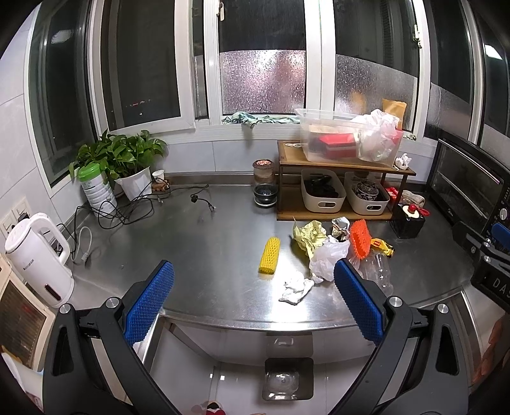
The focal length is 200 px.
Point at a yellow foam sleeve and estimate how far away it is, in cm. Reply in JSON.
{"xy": [270, 254], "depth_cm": 46.1}
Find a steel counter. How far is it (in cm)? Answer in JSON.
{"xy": [198, 243], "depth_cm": 54.1}
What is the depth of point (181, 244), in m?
0.535
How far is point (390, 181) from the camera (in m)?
0.751
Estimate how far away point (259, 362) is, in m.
0.701
